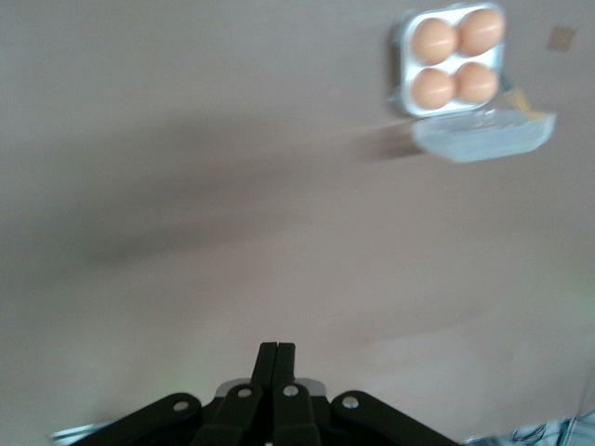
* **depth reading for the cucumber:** Not visible.
